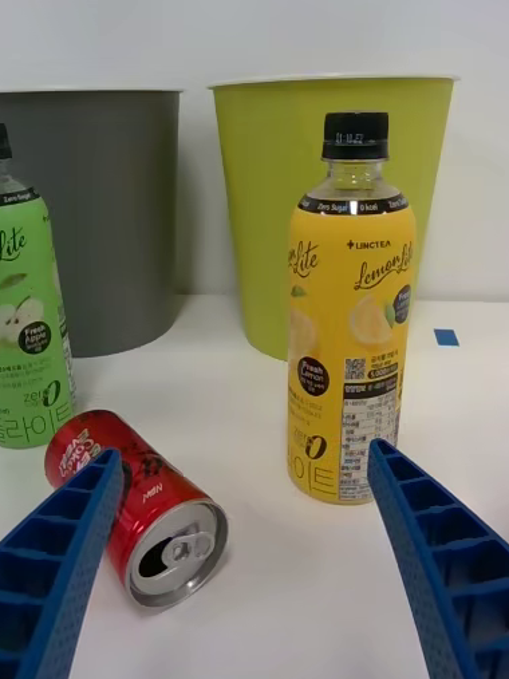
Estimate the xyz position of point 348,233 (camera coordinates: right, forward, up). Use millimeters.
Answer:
(43, 238, 48)

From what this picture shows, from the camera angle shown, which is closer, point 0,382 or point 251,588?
point 251,588

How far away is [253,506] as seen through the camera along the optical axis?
11.95 inches

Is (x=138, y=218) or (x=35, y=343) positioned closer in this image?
(x=35, y=343)

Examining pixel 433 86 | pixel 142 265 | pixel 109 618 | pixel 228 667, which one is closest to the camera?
pixel 228 667

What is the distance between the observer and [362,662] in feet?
0.72

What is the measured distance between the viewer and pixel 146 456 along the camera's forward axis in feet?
0.85

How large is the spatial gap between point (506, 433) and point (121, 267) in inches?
12.96

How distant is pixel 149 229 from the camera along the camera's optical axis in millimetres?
465

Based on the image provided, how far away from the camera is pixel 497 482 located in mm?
318

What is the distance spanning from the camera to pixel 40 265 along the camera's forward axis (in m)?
0.31

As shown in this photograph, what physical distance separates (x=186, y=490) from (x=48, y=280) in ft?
0.53

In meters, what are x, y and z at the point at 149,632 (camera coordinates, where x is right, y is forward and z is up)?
(-0.046, 0.234, -0.127)

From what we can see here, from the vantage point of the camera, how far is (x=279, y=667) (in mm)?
219

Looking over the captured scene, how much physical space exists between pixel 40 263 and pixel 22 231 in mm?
24

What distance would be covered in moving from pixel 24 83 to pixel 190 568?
525mm

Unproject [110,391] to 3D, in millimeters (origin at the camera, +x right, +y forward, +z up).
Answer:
(-116, 424, -42)

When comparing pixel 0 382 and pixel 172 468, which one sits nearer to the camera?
pixel 172 468

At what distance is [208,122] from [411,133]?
0.24 meters

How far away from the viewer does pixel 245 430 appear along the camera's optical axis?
372 mm

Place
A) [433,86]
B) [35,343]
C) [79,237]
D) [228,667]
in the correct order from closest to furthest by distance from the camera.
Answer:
[228,667], [35,343], [433,86], [79,237]

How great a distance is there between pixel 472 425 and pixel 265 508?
0.17 m

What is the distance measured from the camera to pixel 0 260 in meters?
0.29
